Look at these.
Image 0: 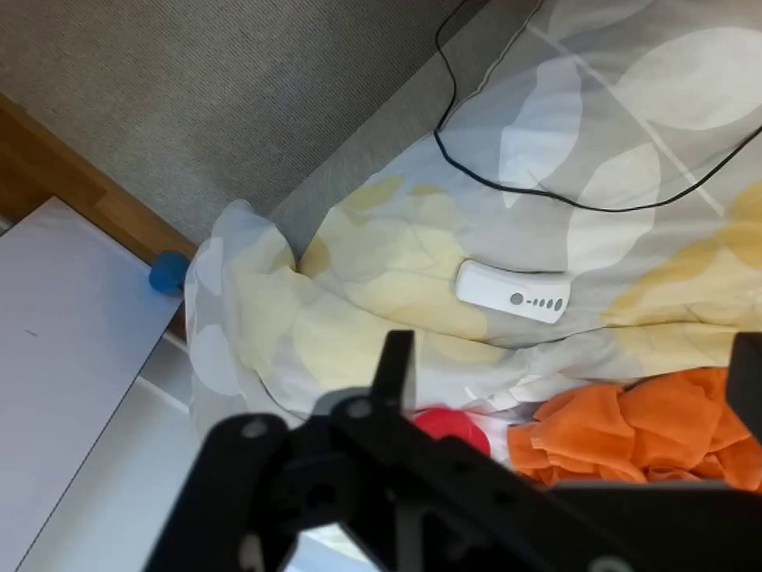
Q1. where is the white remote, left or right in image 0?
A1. right

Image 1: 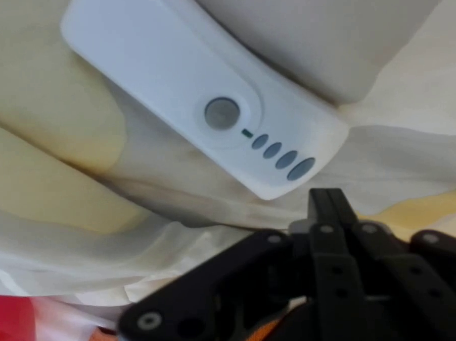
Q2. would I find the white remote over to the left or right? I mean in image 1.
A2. left

